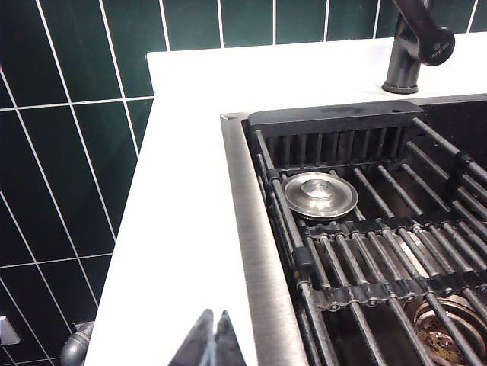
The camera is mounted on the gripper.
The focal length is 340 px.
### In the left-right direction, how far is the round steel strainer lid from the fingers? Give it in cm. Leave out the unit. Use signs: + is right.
8.4

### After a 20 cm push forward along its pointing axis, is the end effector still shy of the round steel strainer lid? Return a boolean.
True

